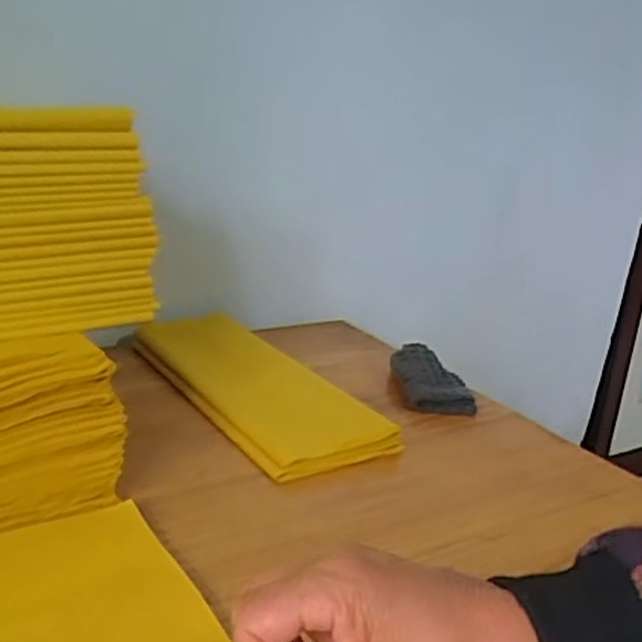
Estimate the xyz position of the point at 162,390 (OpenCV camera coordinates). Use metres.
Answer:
(-0.154, 0.068, 0.684)

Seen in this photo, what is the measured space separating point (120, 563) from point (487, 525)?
0.26 metres

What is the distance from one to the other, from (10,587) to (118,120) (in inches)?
12.08

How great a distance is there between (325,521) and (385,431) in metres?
0.12

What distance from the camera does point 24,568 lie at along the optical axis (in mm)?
402

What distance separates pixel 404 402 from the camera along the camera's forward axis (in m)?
0.70

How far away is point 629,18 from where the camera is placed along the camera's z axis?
1052 millimetres

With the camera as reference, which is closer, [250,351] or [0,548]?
[0,548]

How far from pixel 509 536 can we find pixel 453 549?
0.164ft

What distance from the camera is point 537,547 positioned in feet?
1.65

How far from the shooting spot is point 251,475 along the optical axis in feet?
1.81

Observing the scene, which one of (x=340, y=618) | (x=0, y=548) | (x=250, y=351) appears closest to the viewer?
(x=340, y=618)

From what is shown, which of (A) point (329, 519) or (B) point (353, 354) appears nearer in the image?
(A) point (329, 519)

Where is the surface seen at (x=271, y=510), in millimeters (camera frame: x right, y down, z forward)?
(-36, 138, 509)

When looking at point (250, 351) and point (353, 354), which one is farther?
point (353, 354)

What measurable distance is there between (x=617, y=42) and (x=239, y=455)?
834 millimetres

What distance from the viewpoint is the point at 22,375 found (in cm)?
42.0

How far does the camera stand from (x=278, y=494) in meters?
0.53

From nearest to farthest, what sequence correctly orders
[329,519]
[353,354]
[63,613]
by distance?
[63,613], [329,519], [353,354]

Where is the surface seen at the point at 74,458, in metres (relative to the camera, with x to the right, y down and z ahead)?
(-0.163, 0.091, 0.458)

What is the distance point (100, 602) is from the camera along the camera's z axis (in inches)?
15.01

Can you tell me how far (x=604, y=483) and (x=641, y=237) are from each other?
0.91 m

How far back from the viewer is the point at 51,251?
46.5cm
